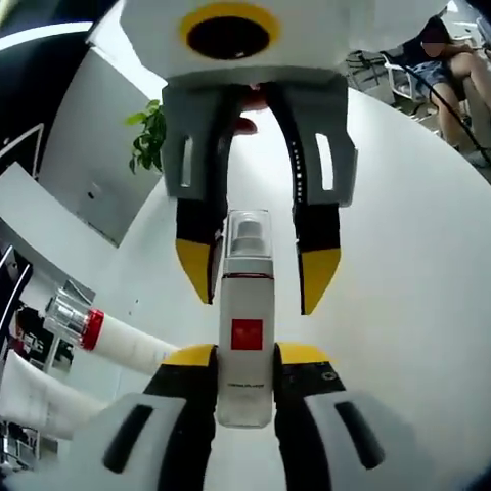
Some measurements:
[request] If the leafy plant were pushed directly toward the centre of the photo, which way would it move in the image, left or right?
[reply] right
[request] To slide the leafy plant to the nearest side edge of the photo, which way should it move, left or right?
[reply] left
